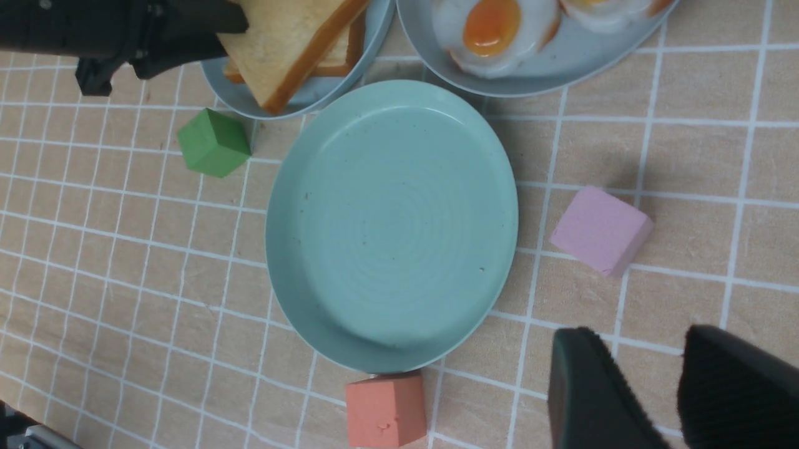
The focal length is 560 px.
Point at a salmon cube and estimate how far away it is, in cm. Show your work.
Location: (387, 411)
Edges: (347, 414), (424, 407)
Span in pixels = sqrt((424 - 347)**2 + (414 - 407)**2) = 77 px
Physical span ~ 4.6 cm
Distance from the camera = focal length * physical span / span in pixels = 560 * 4.6 / 77 = 33.5 cm
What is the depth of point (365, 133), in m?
0.390
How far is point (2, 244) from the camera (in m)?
0.601
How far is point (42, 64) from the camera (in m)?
0.605
